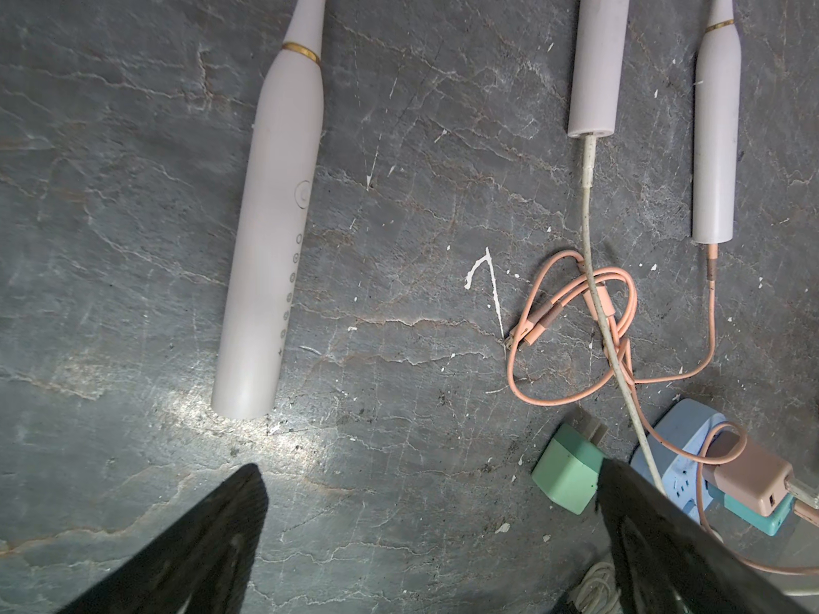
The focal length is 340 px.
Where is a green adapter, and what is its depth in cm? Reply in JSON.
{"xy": [566, 469], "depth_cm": 23.4}
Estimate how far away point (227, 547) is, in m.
0.08
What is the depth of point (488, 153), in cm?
18.9
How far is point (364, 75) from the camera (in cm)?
15.5
